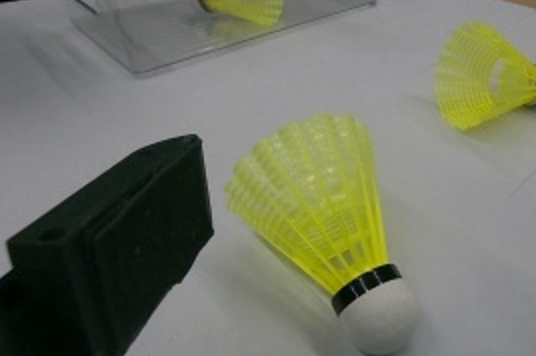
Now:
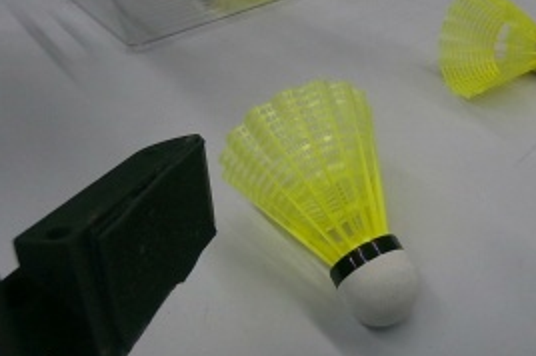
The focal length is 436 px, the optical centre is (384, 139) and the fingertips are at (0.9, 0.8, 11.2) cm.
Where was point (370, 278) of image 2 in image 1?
[371, 307]
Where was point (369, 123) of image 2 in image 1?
[369, 154]
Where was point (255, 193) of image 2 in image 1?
[259, 221]
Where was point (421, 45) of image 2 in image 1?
[417, 77]
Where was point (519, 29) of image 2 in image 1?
[512, 64]
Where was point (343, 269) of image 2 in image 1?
[344, 297]
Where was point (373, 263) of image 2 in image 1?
[373, 291]
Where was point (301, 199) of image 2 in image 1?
[304, 227]
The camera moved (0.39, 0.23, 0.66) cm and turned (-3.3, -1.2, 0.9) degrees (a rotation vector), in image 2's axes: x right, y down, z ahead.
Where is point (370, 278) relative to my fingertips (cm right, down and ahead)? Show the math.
In image 1: (371, 307)
Lens distortion: small
Corrected for the turn = (371, 307) rotated by (3.3, 1.2, -0.9) degrees = (383, 279)
Disparity in x = 383 - 370 = 13 px
Pixels from centre = 383 - 384 = -1 px
Depth = (focal length × move right - pixels from centre × move ahead) / disparity = (436 × 0.39 - (-1) × 0.66) / 13 = (170.04 - (-0.66)) / 13 = 170.7 / 13 = 13.1 cm
Right of the camera = (x - centre x) × depth / focal length = (370 - 384) × 13.1 / 436 = -0.4 cm
Down from the camera = (y - centre y) × depth / focal length = (278 - 139) × 13.1 / 436 = 4.2 cm
From the fingertips = (right, down, depth) - fingertips = (-0.4, 4.2, 13.1) - (0.9, 0.8, 11.2) = (-1.3, 3.4, 1.9) cm
Between the fingers? no
